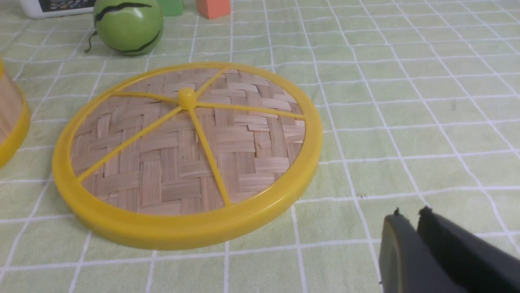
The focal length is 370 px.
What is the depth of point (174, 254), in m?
0.24
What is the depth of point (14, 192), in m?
0.29
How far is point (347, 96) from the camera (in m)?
0.37
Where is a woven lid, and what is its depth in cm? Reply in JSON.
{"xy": [156, 180], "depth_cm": 26.1}
